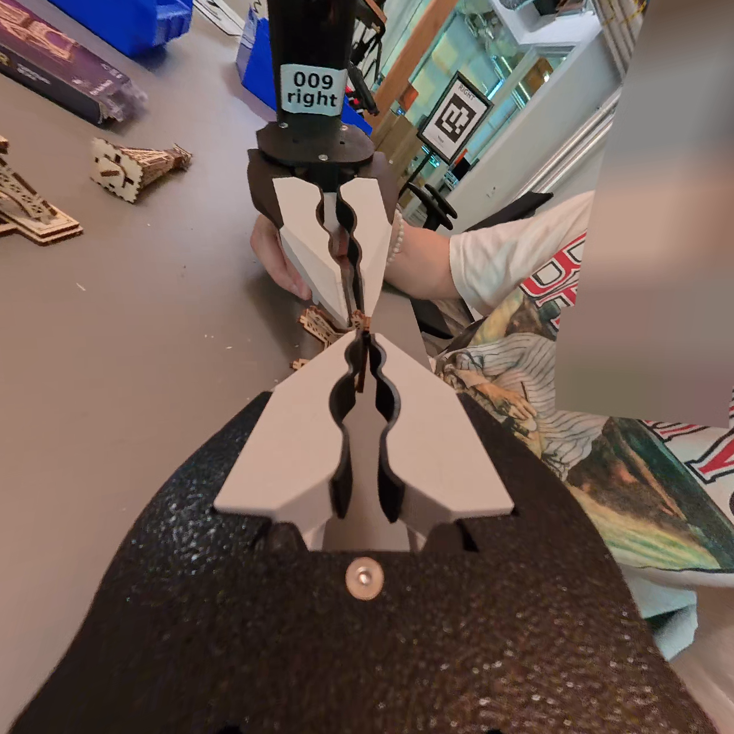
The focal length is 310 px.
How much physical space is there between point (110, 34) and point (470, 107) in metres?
1.731

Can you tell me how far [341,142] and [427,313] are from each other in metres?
0.390

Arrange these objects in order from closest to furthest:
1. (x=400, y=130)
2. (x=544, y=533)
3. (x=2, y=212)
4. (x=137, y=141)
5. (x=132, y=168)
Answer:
(x=544, y=533), (x=2, y=212), (x=132, y=168), (x=137, y=141), (x=400, y=130)

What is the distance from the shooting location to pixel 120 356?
0.467 ft

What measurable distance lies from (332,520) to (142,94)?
1.302 feet

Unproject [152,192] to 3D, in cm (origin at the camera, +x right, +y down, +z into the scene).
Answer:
(-15.8, -12.9, 22.7)

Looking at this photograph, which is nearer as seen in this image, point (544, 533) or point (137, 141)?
point (544, 533)

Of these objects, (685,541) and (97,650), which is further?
(685,541)

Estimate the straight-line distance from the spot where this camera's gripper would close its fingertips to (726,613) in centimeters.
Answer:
31.5

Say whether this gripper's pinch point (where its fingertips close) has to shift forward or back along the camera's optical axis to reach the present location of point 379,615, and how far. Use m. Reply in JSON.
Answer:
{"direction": "back", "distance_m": 0.107}

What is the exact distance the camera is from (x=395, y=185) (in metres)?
0.191

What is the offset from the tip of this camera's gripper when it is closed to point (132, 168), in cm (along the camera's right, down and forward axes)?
(-14.7, -11.0, 4.0)

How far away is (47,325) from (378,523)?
18.4cm

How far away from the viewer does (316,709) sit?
0.038 m

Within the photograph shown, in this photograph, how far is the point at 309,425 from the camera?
0.085m

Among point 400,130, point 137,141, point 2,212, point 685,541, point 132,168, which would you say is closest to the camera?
point 2,212

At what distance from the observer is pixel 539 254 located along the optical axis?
38.6 cm

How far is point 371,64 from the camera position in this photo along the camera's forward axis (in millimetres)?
2894

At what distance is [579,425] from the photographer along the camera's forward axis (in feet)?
0.972

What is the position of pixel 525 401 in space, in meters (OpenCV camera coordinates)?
(0.173, 0.038, 0.336)

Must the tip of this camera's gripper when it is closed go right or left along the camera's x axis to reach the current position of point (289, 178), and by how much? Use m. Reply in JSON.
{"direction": "left", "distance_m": 0.045}

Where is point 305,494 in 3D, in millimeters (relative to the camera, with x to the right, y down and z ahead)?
(-13, 28, 67)

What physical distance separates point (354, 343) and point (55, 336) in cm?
12.7

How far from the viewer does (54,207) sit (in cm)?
16.0

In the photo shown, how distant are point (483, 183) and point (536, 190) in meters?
0.601

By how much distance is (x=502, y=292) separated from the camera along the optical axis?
430mm

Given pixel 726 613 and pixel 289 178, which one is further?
pixel 726 613
